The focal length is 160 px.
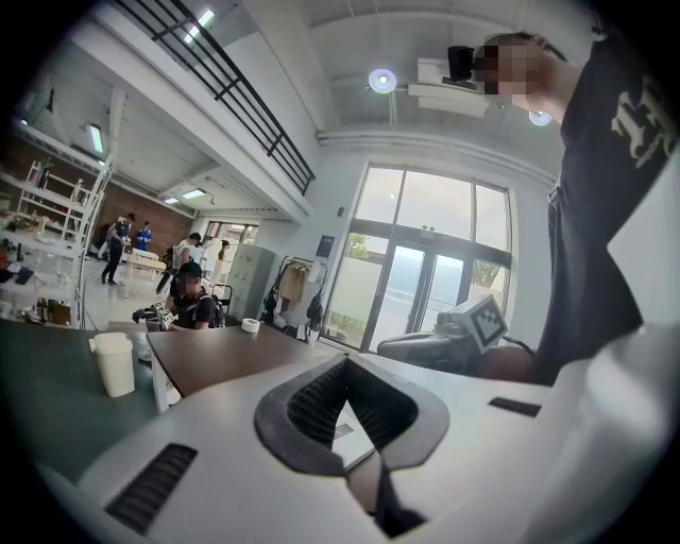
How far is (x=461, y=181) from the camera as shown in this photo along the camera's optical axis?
298.0 cm

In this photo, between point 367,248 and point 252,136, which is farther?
point 367,248

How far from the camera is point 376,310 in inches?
120.29

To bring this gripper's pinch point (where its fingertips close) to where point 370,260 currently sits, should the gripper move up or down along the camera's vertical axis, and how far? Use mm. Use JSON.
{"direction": "up", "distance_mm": 333}

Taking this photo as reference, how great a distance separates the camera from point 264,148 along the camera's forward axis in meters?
2.217

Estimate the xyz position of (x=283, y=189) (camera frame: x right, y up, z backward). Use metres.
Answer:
(-1.112, 1.565, -2.662)

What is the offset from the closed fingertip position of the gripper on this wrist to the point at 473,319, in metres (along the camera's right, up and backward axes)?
(0.179, -0.011, -0.080)

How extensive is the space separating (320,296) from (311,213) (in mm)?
1971

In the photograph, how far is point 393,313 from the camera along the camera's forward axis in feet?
9.727

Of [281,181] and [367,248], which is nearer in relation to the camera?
[281,181]

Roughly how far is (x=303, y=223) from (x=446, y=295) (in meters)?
3.368

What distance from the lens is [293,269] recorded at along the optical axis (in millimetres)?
2933

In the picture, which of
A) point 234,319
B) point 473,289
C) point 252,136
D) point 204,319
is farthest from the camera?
point 234,319

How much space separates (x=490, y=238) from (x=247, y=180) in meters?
4.646

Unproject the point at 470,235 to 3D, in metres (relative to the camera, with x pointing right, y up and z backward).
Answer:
(2.609, 0.806, -2.769)

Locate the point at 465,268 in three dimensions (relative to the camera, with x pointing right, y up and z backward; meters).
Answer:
(2.380, 0.118, -2.691)

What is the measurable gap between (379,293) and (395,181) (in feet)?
8.828

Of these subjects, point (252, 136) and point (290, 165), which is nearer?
point (252, 136)

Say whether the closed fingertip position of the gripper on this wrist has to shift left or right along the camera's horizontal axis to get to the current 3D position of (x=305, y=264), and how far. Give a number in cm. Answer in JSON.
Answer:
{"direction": "left", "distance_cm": 74.5}

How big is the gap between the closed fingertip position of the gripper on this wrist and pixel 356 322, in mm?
3198

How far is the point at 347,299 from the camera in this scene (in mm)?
3282

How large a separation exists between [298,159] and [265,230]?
1.904m

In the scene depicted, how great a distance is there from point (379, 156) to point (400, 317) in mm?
3755

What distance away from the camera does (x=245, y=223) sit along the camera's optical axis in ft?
14.543

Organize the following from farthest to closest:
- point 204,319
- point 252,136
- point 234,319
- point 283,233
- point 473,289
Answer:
point 283,233, point 234,319, point 473,289, point 252,136, point 204,319

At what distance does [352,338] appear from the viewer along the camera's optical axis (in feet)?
10.345

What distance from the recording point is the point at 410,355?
0.672 ft
